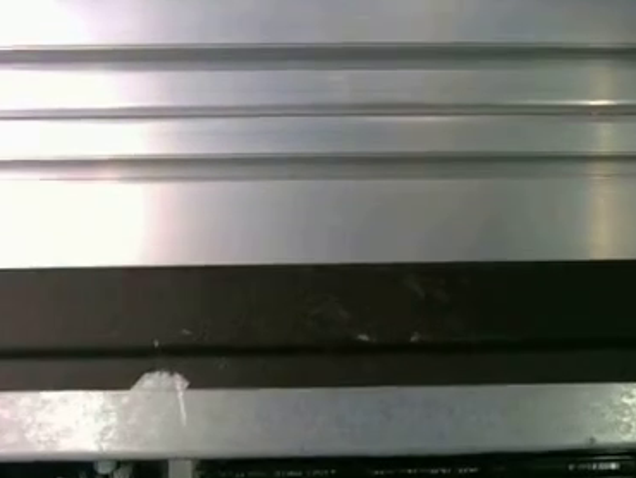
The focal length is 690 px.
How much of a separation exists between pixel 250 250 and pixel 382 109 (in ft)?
0.226

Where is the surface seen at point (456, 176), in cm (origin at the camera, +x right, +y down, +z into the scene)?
(5.0, -2.2, 24.5)

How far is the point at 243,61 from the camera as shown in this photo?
0.817 ft

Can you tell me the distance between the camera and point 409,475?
0.204 m

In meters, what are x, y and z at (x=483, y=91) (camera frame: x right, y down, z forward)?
(0.060, -0.052, 0.245)

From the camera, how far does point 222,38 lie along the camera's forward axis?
25.0 centimetres

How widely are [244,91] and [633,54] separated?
0.140 metres

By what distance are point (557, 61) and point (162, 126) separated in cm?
14.3

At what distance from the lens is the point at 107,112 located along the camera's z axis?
250mm

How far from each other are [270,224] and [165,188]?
0.039 metres

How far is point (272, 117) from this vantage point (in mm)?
248

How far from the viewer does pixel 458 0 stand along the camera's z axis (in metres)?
0.248

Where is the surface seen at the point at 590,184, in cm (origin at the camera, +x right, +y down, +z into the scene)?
(9.9, -2.0, 24.3)

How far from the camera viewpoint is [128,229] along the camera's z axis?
0.245m

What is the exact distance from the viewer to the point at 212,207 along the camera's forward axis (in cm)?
24.6

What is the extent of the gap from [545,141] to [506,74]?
0.091ft

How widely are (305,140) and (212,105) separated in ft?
0.114

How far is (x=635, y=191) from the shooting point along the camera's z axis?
24.1 centimetres
